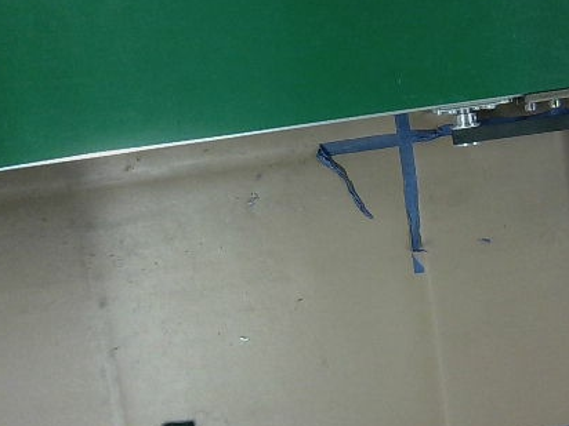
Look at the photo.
(1) camera to the surface at [261, 193] distance pls
(in millimeters) Format: JSON
Solution: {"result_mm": 483}
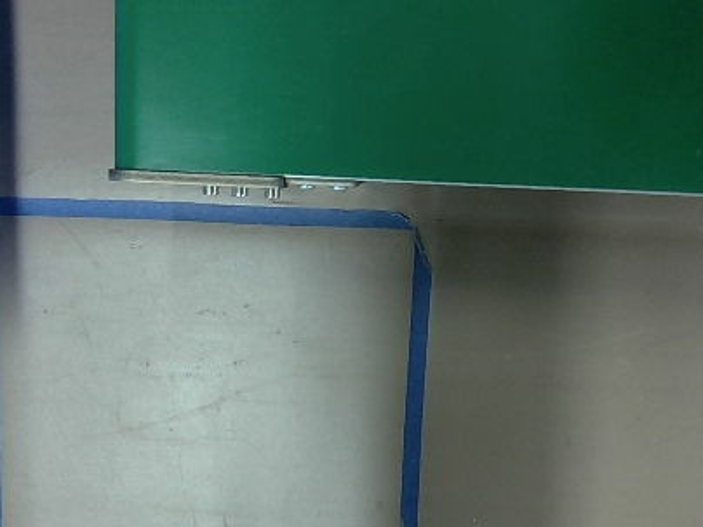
(2) camera to the surface at [512, 202] distance pls
(in millimeters) Format: JSON
Solution: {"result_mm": 438}
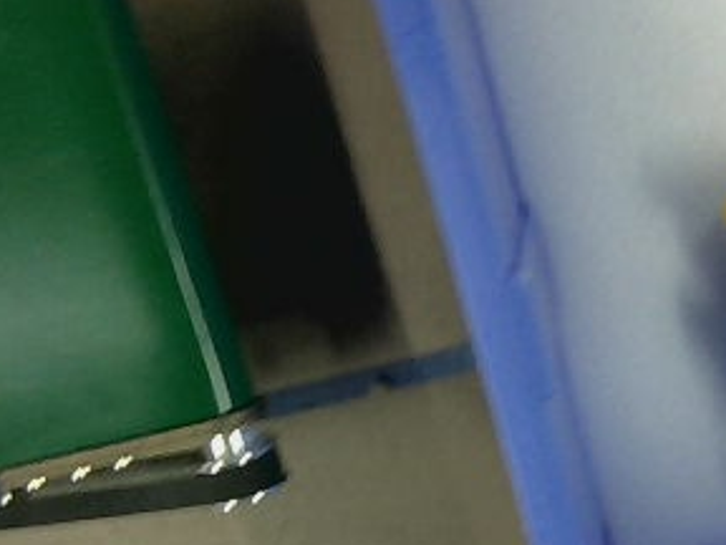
(3) camera to the surface at [699, 187] distance pls
(in millimeters) Format: JSON
Solution: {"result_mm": 353}
